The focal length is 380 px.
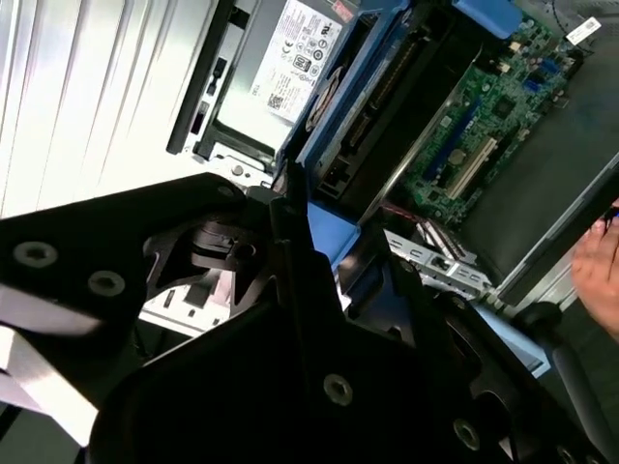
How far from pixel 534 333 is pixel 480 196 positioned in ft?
0.893

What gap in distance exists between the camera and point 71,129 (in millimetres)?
452

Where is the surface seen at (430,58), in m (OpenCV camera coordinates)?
(0.040, -0.056, 0.125)

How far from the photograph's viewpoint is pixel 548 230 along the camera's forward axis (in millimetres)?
350

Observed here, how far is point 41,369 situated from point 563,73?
1.738ft

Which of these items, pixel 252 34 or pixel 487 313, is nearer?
pixel 252 34

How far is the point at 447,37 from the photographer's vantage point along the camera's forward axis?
0.122 m

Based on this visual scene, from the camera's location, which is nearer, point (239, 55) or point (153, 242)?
point (153, 242)

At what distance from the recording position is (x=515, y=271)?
369 millimetres

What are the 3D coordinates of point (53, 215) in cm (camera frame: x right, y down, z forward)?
(-4.9, -0.3, 7.3)

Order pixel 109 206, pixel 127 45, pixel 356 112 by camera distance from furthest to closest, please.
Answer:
pixel 127 45 → pixel 356 112 → pixel 109 206

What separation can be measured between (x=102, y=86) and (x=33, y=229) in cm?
43.7

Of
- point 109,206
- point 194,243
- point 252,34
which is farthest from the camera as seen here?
point 252,34

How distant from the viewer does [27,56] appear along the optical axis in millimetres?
412

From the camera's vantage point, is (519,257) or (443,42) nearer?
(443,42)

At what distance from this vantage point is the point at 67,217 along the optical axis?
0.243ft

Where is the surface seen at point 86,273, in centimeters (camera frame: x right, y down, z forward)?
(-3.9, 0.8, 6.6)

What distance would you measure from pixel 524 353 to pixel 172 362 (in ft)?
2.222

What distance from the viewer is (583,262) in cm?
53.9

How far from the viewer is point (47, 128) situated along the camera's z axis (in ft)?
1.476

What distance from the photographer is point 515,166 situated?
1.498ft

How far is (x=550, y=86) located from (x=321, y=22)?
1.026ft

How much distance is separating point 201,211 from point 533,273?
0.364 m
